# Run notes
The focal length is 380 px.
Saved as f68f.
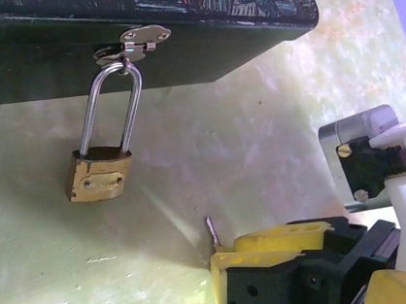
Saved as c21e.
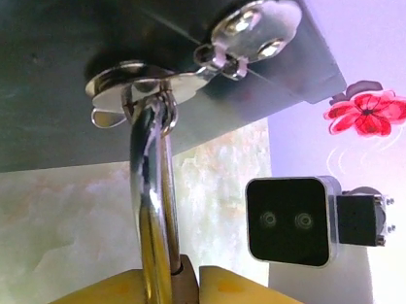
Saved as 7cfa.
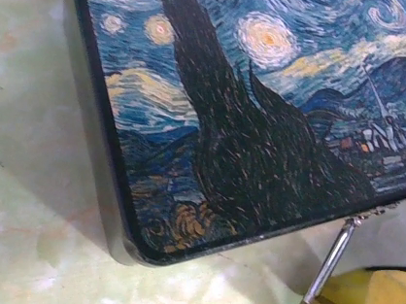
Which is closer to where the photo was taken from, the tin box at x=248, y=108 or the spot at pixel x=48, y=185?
the tin box at x=248, y=108
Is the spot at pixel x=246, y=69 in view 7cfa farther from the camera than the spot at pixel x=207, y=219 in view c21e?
no
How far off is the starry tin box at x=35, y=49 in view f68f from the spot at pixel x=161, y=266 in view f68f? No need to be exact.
137 mm
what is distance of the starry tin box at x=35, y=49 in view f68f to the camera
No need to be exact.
132 mm
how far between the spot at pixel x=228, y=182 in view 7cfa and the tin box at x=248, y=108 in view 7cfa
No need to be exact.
36 mm
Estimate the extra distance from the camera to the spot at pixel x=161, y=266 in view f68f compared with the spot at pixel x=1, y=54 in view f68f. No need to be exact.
90 mm
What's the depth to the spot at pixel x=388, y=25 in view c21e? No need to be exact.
586 mm
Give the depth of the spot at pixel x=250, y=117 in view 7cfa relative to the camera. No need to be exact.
171 mm
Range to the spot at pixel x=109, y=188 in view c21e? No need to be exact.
215 mm
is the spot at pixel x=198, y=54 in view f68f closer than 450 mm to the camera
yes
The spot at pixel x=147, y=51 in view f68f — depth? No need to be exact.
168 mm
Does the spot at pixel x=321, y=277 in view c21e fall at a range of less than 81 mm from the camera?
no
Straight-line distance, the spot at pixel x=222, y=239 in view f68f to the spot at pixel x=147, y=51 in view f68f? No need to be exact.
135 mm
